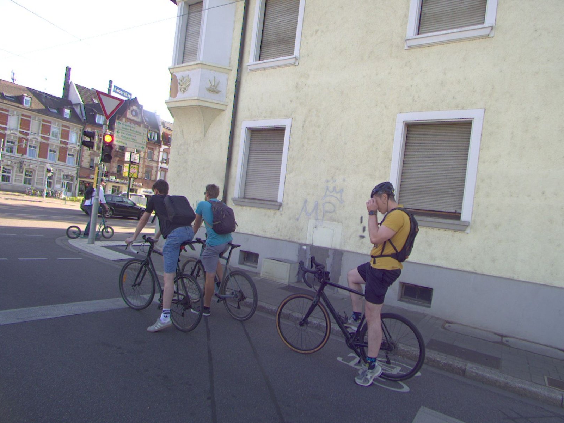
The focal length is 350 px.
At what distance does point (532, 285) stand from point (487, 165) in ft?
6.58

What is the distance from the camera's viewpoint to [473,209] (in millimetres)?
5865

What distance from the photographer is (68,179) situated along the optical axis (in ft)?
183

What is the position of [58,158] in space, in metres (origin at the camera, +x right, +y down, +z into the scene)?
(-33.28, -7.54, 54.38)

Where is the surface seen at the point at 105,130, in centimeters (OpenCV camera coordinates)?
(-2888, -1276, 5934)

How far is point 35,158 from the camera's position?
5208 cm

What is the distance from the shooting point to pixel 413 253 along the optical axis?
344 cm

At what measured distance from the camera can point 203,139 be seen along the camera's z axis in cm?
986

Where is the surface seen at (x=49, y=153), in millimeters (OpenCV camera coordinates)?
(-34023, -8214, 53432)

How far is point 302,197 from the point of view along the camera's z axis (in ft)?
25.8

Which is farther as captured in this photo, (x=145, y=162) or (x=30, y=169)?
(x=145, y=162)

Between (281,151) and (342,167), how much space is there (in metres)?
1.80

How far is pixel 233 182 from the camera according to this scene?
358 inches

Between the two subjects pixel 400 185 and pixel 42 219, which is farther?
pixel 42 219

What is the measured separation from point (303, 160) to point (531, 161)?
434 cm

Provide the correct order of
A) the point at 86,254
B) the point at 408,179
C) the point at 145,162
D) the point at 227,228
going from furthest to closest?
the point at 145,162 → the point at 86,254 → the point at 408,179 → the point at 227,228

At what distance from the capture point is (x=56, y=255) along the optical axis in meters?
8.37

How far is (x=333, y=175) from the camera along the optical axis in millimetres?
7469

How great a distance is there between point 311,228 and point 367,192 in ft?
4.84

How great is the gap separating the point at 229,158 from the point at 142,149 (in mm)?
3888

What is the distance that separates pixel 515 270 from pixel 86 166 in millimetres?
63231

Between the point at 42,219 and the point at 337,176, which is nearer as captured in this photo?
the point at 337,176

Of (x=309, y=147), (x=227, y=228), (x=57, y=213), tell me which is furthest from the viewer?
(x=57, y=213)
